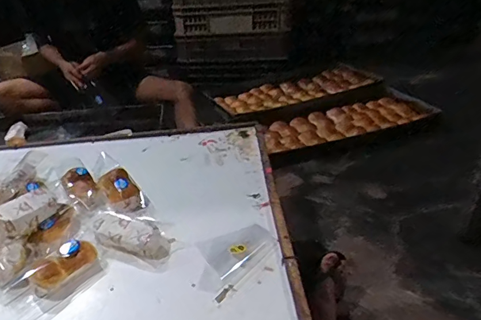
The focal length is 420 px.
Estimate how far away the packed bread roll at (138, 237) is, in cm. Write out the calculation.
Edges: (90, 223), (173, 250)
Real span: about 17.4 cm
Apparent span = sqrt((173 - 90)^2 + (250 - 223)^2) = 87 px
Distance from the camera = focal length * real span / apparent span = 420 * 17.4 / 87 = 84.0 cm
